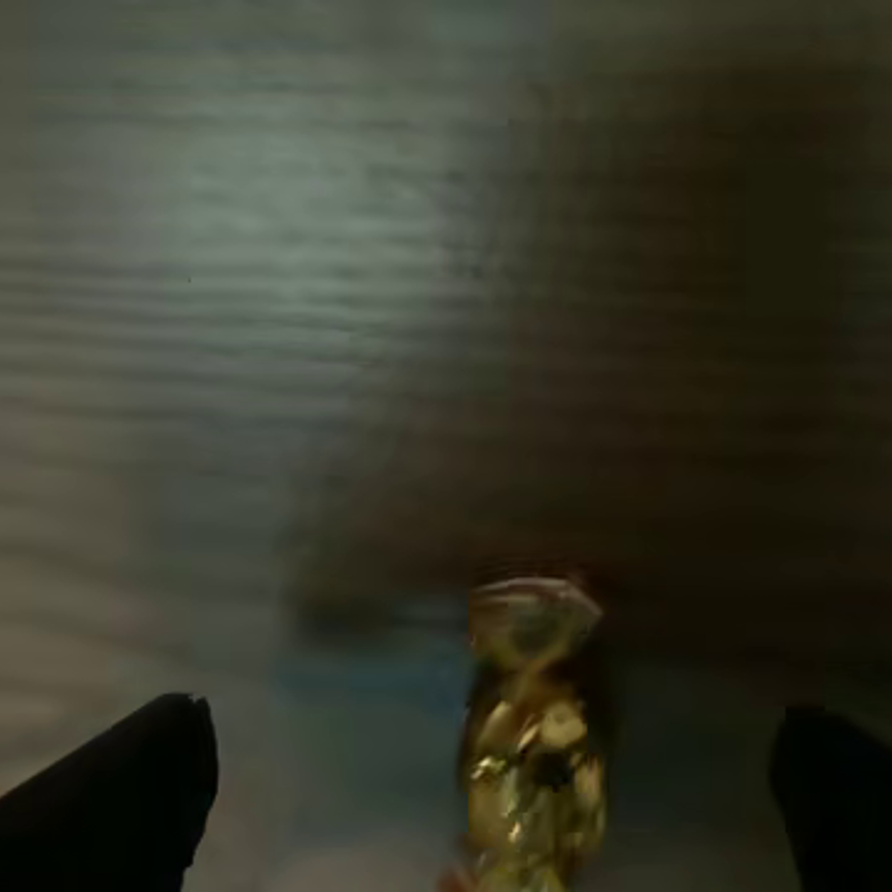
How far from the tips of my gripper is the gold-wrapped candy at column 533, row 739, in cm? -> It measures 1.5 cm.
